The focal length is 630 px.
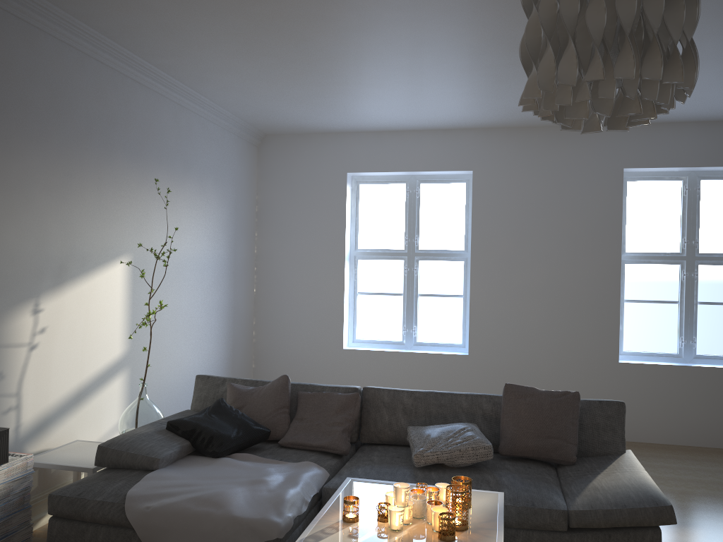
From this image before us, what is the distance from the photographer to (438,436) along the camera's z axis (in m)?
3.20

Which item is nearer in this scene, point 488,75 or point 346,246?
point 488,75

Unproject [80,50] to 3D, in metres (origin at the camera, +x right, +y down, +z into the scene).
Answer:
(-1.63, -1.34, 3.64)

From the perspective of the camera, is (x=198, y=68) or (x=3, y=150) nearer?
(x=3, y=150)

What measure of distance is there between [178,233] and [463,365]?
9.22 feet

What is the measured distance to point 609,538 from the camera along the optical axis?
8.58ft

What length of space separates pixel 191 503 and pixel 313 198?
3.96 metres

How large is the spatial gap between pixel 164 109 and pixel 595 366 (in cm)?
417

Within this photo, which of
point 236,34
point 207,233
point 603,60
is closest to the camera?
point 603,60

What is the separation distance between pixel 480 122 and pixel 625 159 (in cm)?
131

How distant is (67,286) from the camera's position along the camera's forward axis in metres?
3.60

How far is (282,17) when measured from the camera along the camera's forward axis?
3400 mm

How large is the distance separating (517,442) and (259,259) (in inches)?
144

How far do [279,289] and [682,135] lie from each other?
12.9ft

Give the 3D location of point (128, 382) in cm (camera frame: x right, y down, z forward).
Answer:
(-157, 68, 420)

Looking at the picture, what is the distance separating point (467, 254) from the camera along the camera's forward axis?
6.01m

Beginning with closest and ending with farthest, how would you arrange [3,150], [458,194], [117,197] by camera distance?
[3,150], [117,197], [458,194]

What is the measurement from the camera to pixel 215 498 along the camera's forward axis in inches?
103

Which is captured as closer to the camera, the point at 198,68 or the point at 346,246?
the point at 198,68

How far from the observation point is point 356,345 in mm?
6260

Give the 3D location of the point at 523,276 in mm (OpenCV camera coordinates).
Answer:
(1476, -36, 5703)

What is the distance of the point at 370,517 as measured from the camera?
231cm

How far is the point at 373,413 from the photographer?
3.66 m
